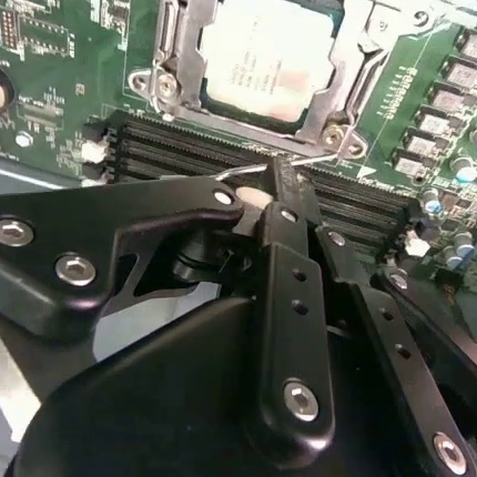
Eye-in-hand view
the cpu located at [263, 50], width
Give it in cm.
I'd put it at 4.8 cm.
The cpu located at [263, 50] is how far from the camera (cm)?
Depth: 16.0 cm.
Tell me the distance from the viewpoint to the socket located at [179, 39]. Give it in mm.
The camera is 163 mm from the socket located at [179, 39].
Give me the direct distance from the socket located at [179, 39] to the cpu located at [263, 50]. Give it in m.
Somewhere around 0.032 m.
